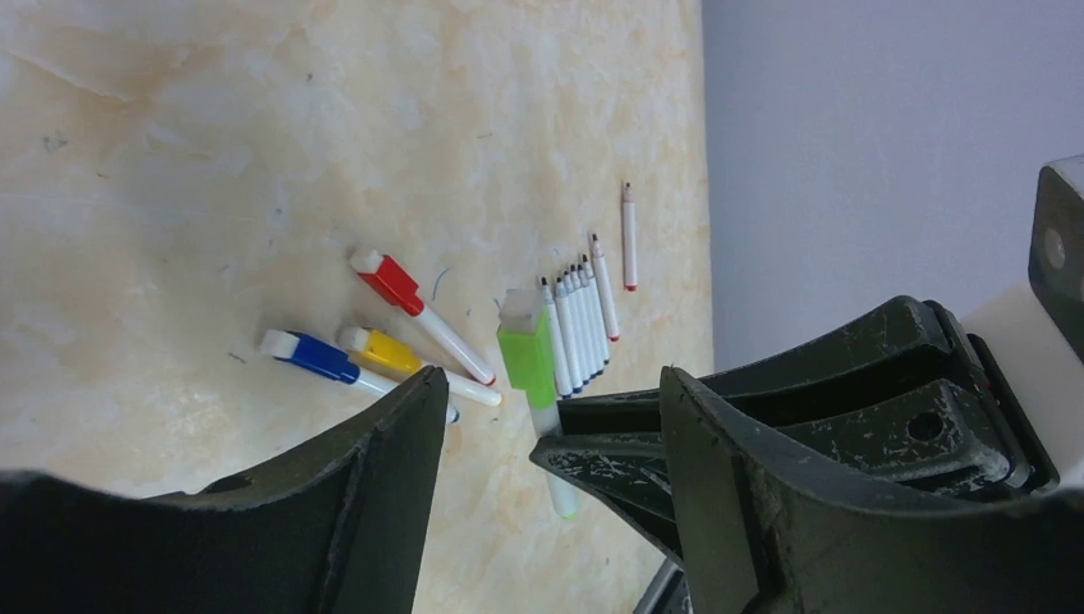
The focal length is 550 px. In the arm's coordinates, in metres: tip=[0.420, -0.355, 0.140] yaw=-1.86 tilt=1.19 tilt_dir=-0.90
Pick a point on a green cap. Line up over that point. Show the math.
Green cap: at (527, 362)
Spot straight below the gripper: (511, 374)
Gap right in the image ≈ 0.002 m
Gap up in the image ≈ 0.003 m
Image right, in the arm's axes = (cos(yaw), sin(yaw)) = (cos(-1.86), sin(-1.86)) = (-0.285, -0.958)
Image up, in the arm's axes = (-sin(yaw), cos(yaw)) = (0.958, -0.285)
Move = gap right * image right + gap up * image up = 0.002 * (-0.285, -0.958) + 0.003 * (0.958, -0.285) = (0.002, -0.003) m
Goal = tip + move = (0.420, -0.355) + (0.002, -0.003) = (0.422, -0.358) m
Length of the move = sqrt(0.002^2 + (-0.003)^2) = 0.004 m
Lined up before the move (within 0.02 m)? 0.004 < 0.02, so yes
